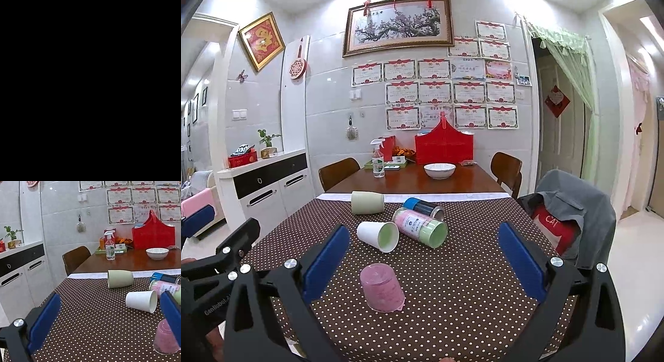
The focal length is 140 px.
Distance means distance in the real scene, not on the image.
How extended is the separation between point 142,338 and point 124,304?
174 millimetres

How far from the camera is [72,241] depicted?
163.2cm

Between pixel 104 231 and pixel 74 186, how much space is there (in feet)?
2.083

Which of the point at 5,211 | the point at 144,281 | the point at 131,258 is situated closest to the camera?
the point at 144,281

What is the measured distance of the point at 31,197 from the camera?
1.533 m

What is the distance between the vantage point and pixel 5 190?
4.292 feet

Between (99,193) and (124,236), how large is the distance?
0.546 meters

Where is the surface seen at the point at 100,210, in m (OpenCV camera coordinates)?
(0.098, -0.652, 1.427)

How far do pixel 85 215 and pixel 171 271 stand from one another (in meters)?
1.145

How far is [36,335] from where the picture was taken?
0.250ft

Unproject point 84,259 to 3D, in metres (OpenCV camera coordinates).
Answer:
(-0.052, -0.102, 1.260)

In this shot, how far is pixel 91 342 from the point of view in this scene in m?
0.341

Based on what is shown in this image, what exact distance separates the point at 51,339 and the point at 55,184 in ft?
5.463

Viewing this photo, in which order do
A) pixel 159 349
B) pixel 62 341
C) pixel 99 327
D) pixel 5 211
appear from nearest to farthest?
1. pixel 159 349
2. pixel 62 341
3. pixel 99 327
4. pixel 5 211

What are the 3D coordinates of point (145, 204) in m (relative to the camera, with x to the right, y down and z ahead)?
(0.568, -0.696, 1.277)

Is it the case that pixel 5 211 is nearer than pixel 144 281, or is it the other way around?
pixel 144 281

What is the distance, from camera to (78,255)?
121.3 cm

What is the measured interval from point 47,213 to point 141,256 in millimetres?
1240

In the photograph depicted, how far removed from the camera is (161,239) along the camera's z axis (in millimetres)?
1183

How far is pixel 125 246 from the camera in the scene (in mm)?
1295

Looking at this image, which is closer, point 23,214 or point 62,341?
point 62,341

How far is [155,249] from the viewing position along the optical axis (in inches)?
39.67

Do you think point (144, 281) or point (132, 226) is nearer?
point (144, 281)
